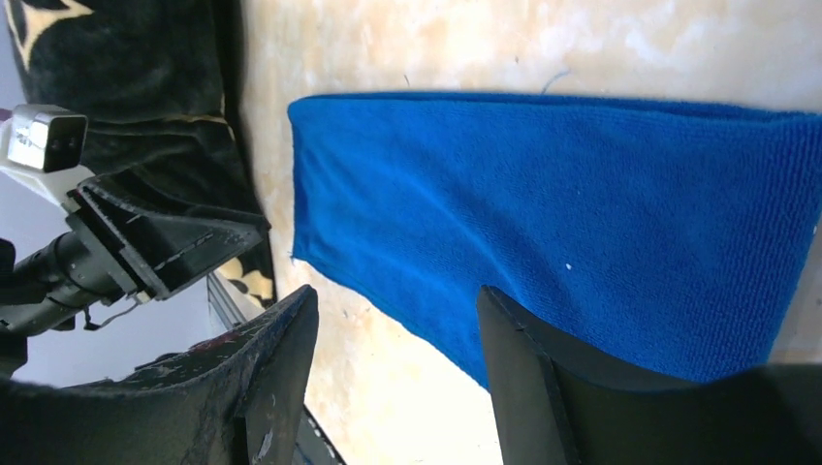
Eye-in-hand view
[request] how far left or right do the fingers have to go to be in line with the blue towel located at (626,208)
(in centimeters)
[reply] right: 8.4
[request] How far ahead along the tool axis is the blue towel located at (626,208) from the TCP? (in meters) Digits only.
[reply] 0.026
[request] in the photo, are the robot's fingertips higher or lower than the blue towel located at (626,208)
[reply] lower
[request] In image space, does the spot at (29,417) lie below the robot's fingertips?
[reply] yes
